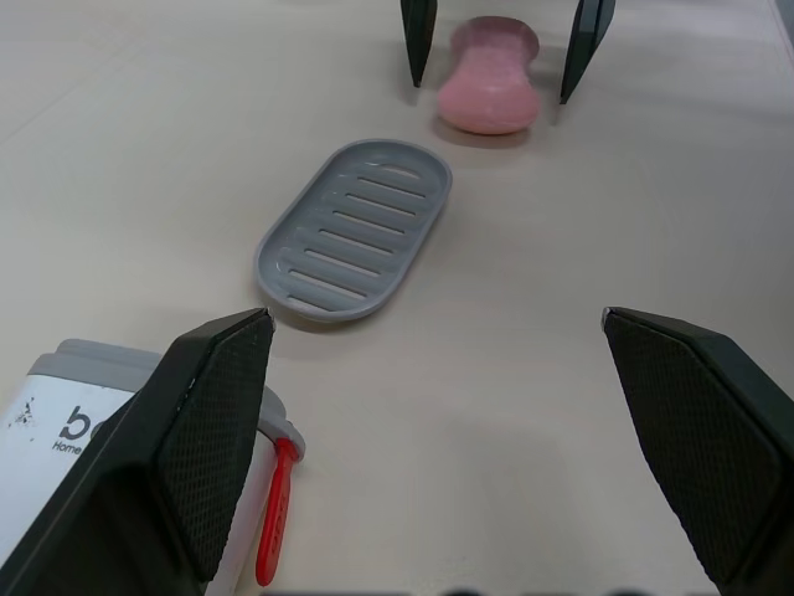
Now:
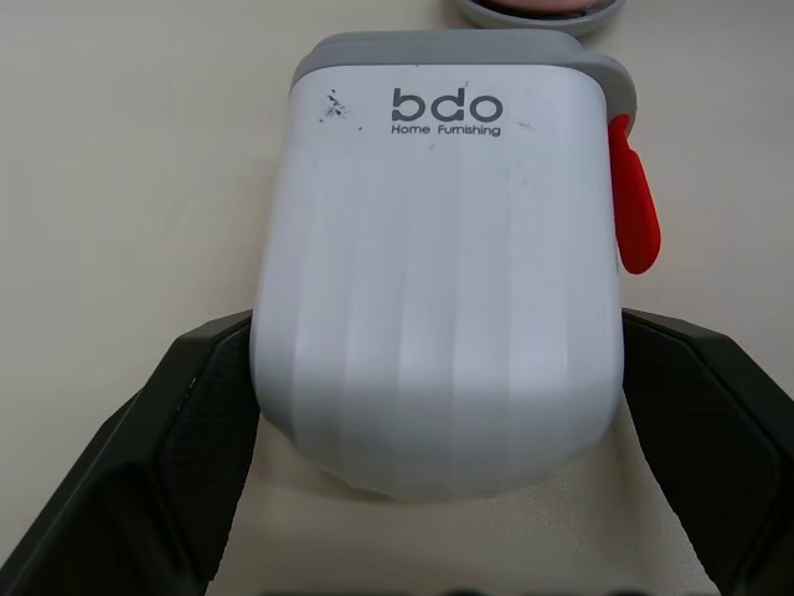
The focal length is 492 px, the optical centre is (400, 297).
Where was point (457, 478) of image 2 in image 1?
out of view
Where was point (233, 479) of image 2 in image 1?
on the gripper
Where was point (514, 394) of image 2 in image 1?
out of view
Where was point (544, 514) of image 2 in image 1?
out of view
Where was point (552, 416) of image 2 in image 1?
out of view
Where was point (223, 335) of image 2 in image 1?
on the gripper
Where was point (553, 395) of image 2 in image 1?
out of view
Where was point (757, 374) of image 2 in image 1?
on the gripper
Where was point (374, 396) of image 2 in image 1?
out of view
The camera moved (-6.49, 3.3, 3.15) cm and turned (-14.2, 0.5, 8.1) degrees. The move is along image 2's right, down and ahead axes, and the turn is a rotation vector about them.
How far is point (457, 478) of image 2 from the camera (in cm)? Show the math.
Same point in image 1: out of view, so can't triangulate
Depth by eye ≈ 7.1 cm
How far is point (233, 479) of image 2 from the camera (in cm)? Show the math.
Same point in image 1: it moves with the camera, so can't triangulate
Depth by eye ≈ 7.7 cm
